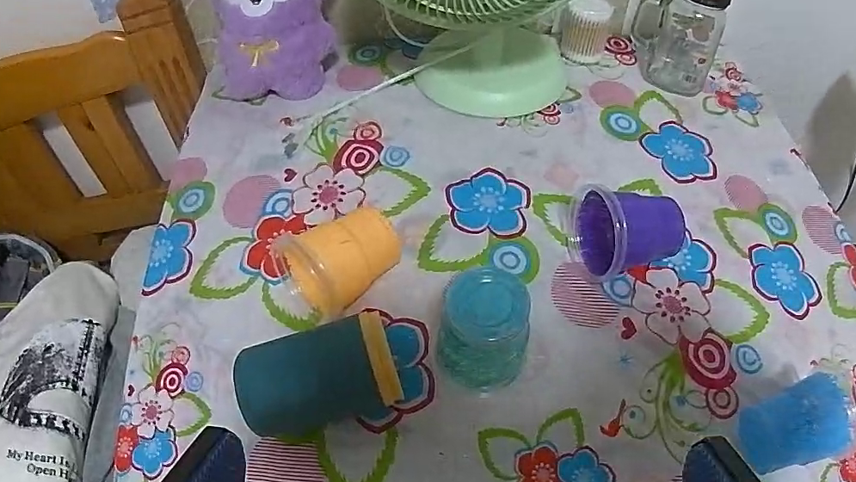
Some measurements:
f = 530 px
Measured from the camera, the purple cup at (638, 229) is 384 millimeters away.
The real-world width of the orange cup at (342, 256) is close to 59 millimeters.
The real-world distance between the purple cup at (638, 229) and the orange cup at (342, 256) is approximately 221 millimeters.
